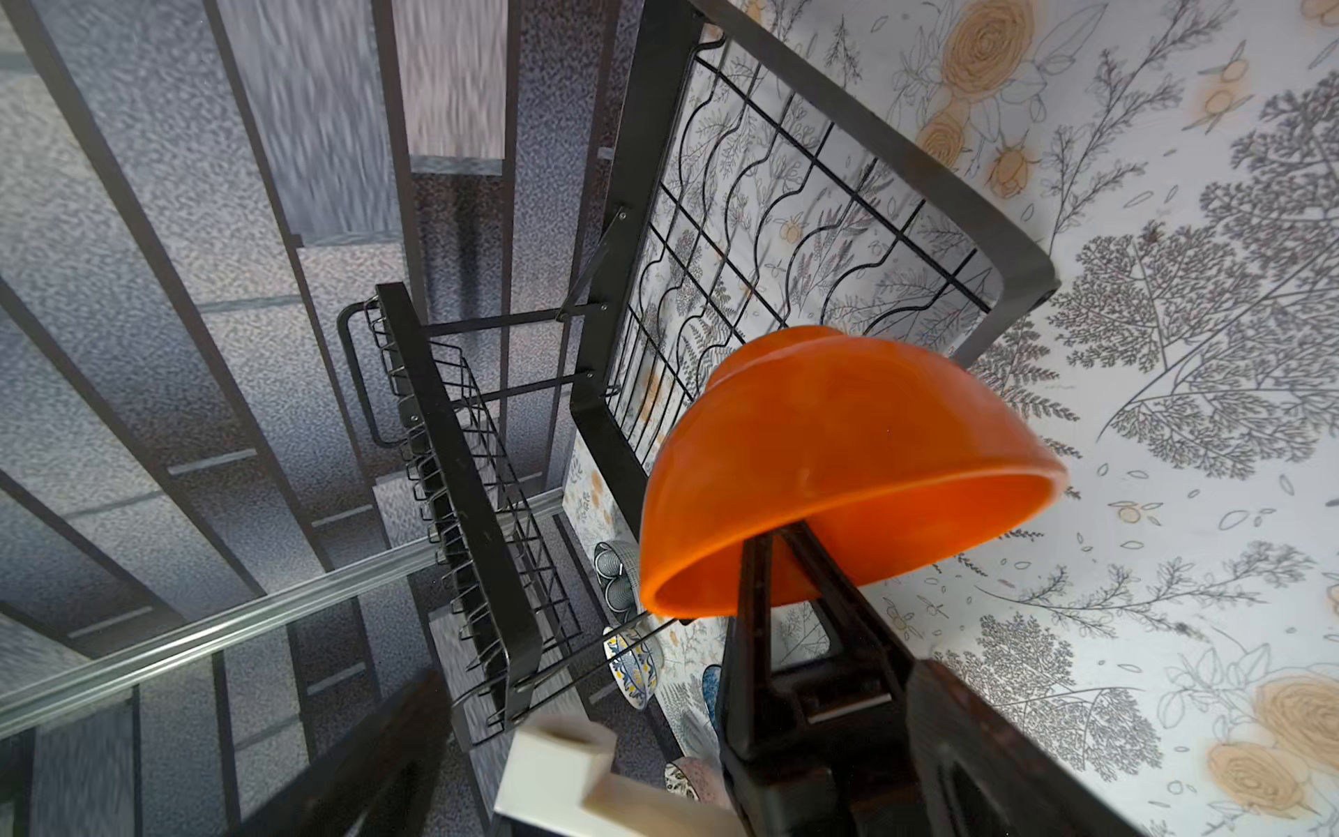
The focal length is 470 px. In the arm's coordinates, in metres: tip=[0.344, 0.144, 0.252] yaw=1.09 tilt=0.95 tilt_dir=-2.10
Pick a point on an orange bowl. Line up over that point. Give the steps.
Orange bowl: pixel (848, 434)
Spot straight below the gripper: (1095, 407)
Error right in the picture ≈ 0.001 m
Error up in the picture ≈ 0.042 m (measured parallel to the ground, though from here the point appears below the landing spot)
Picture right, in the arm's axes = (cos(yaw), sin(yaw)) = (cos(1.09), sin(1.09)) = (0.462, 0.887)
Picture up, in the arm's axes = (-sin(yaw), cos(yaw)) = (-0.887, 0.462)
Move = error right × picture right + error up × picture up = 0.001 × (0.462, 0.887) + 0.042 × (-0.887, 0.462) = (-0.037, 0.020) m
New position = tip + move = (0.344, 0.144) + (-0.037, 0.020) = (0.307, 0.164) m
Length of the move = √((-0.037)² + 0.020²) = 0.042 m
Lined up before moving (within 0.02 m)? 0.042 ≥ 0.02, so no
